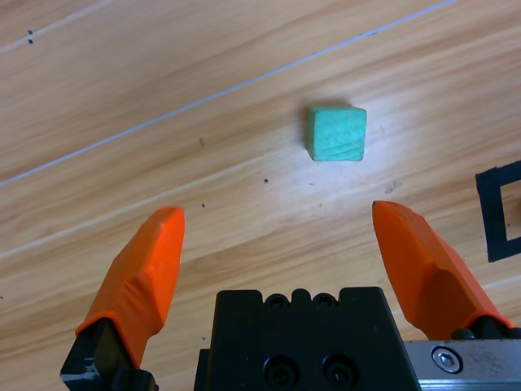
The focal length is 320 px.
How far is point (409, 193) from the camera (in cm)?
31.0
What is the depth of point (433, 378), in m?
0.064
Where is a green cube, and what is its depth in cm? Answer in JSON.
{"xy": [336, 132], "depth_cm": 25.0}
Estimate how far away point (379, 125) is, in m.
0.288
